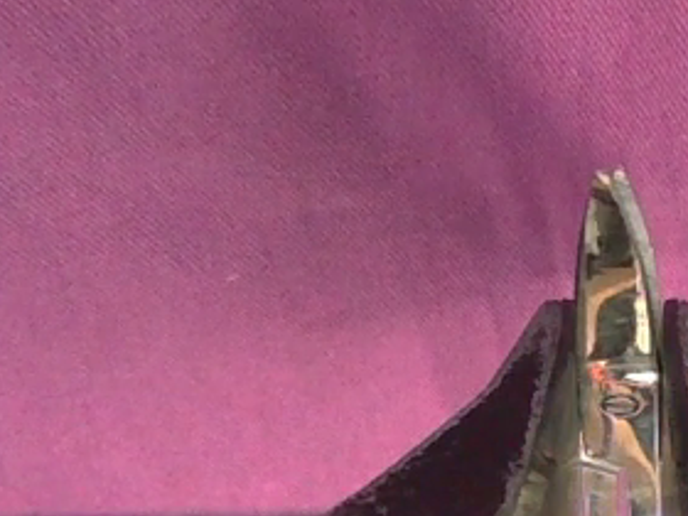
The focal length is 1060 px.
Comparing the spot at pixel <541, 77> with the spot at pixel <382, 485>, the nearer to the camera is the spot at pixel <382, 485>.
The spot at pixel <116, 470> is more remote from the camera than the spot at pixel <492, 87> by 40 millimetres.
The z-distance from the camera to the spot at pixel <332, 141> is 139 millimetres.
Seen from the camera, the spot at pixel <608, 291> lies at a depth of 137 millimetres.
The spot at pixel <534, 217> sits 148 millimetres from the camera.
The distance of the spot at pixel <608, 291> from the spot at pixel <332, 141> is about 40 millimetres.
